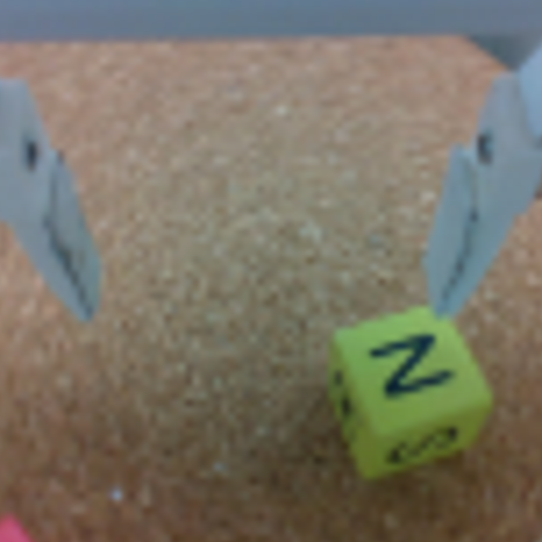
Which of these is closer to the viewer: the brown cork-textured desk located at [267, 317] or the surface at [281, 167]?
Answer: the brown cork-textured desk located at [267, 317]
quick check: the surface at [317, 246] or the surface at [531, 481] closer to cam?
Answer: the surface at [531, 481]
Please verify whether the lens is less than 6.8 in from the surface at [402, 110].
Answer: nope
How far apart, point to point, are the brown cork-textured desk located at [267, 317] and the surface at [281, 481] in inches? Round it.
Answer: 2 in
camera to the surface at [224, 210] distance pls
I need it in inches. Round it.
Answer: 11 in
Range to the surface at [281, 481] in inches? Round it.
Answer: 9 in
